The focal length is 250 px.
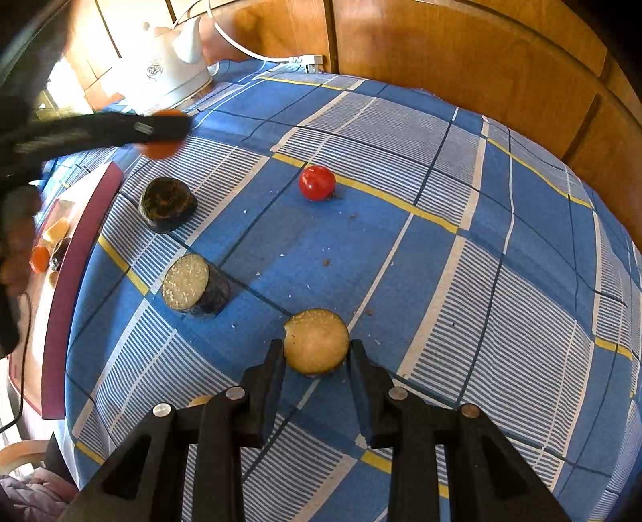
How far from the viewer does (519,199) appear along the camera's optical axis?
0.523 feet

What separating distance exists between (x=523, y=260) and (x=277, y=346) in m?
0.185

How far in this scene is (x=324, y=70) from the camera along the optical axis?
0.295m

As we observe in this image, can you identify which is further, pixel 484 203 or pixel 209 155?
pixel 209 155

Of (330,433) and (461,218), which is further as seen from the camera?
(461,218)

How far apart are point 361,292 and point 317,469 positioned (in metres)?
0.106

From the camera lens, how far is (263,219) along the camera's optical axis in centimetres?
17.1

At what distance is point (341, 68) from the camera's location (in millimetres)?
283

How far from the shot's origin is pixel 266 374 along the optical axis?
0.297 ft

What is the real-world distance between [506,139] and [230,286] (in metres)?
0.334

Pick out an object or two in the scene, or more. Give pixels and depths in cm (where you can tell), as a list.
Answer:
- tangerine (161, 151)
- pale round aubergine slice (317, 341): 10.8 cm
- red cherry tomato (317, 183): 16.0 cm
- pink-rimmed tray (80, 257)

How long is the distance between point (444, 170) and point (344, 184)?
0.298 ft

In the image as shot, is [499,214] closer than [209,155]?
Yes

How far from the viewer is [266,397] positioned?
0.260 ft

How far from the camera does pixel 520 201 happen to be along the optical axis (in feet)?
0.520

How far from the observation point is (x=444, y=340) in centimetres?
12.7

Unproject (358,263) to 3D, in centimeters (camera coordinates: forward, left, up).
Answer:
(15.1, -2.7, 1.1)

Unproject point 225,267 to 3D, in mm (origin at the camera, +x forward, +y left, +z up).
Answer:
(159, 61, 9)
